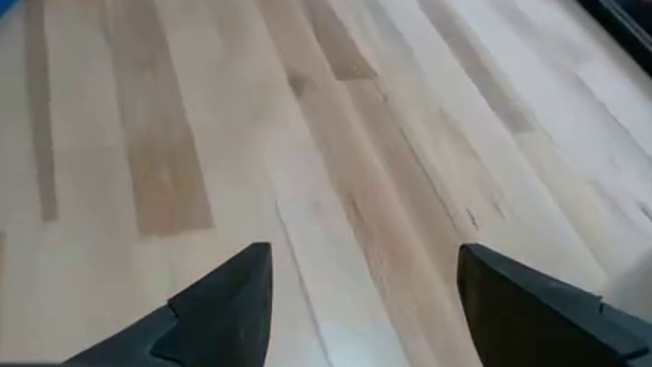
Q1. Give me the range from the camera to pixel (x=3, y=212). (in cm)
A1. 28.9

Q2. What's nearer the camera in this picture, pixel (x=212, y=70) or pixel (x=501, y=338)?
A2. pixel (x=501, y=338)

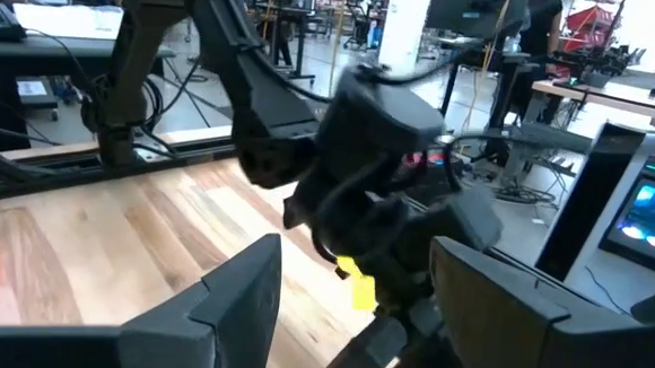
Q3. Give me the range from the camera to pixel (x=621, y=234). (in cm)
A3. 220.7

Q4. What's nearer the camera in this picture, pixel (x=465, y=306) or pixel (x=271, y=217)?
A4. pixel (x=465, y=306)

